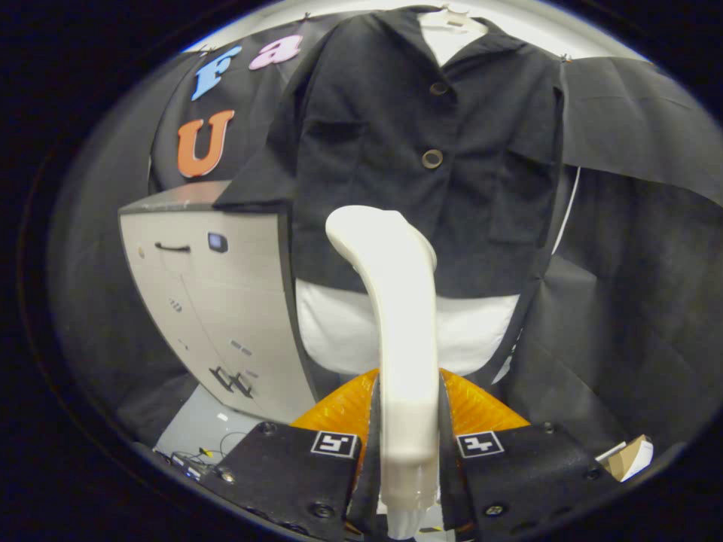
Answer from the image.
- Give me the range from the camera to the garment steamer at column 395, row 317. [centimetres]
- Estimated at 12.3 centimetres.
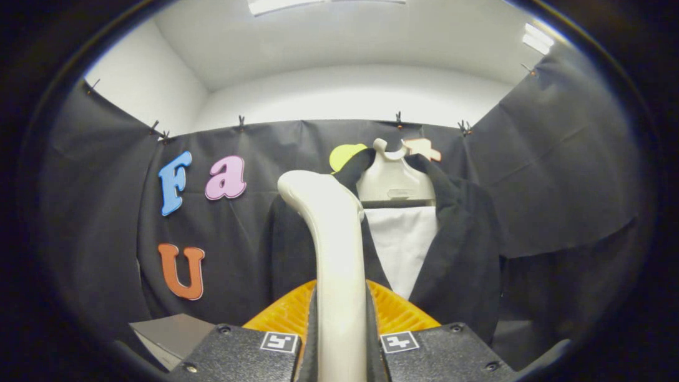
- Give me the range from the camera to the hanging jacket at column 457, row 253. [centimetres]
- Estimated at 25.1 centimetres.
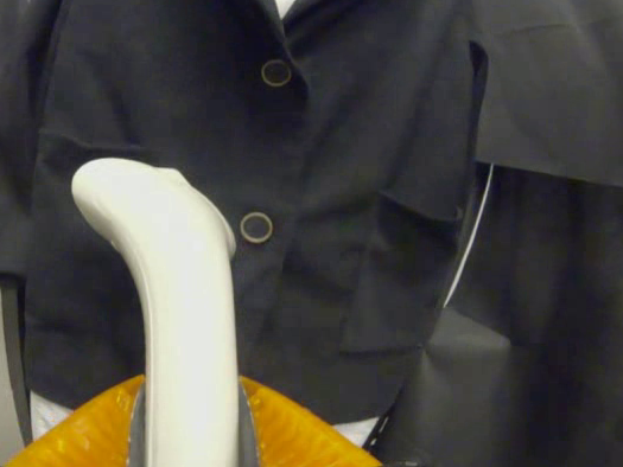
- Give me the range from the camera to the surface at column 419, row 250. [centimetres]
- Estimated at 32.8 centimetres.
